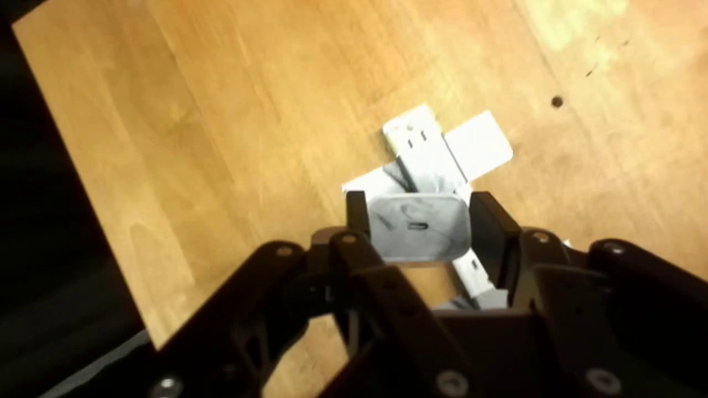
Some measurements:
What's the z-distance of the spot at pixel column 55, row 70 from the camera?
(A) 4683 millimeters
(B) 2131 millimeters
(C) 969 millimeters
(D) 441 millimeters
D
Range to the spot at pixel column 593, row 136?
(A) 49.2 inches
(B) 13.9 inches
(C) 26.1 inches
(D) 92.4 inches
B
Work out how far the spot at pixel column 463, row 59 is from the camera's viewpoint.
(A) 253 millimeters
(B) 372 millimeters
B
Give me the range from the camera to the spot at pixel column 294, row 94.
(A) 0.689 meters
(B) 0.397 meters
B
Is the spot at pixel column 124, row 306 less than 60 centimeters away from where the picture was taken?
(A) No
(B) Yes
B
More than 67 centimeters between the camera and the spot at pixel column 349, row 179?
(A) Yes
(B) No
B
